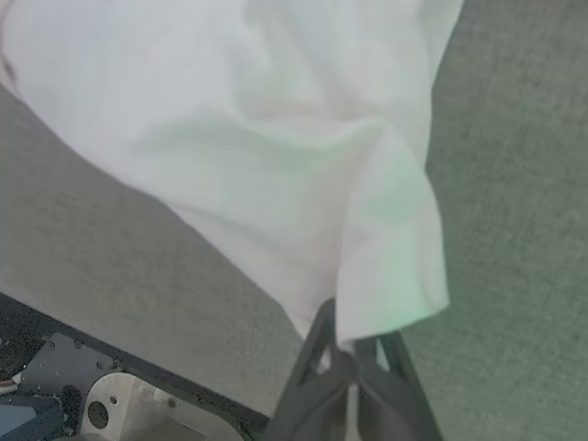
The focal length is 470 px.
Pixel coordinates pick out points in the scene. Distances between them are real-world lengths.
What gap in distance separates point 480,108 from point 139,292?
0.379ft

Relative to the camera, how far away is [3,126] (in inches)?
6.41

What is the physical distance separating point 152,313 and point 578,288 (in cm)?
12.3

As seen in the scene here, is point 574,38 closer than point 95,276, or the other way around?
point 574,38

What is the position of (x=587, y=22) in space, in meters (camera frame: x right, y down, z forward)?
(0.057, -0.039, 0.088)

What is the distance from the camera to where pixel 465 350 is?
0.112 metres

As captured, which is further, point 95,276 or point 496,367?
point 95,276

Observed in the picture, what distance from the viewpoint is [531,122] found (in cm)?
9.6

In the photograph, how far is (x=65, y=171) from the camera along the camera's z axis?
156 millimetres

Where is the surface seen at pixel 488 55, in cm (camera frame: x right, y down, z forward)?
(4.1, -3.5, 9.7)

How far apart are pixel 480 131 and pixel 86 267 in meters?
0.130

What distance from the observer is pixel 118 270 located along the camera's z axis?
0.517 feet

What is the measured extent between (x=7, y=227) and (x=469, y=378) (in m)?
0.159

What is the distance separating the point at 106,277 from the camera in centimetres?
16.0

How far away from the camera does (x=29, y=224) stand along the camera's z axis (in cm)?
16.9

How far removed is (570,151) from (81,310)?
15.8 centimetres

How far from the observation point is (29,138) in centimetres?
16.0

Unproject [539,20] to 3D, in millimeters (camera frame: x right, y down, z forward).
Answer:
(49, -40, 92)

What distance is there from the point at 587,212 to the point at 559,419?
0.164ft

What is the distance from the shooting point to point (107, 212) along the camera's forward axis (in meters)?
0.153
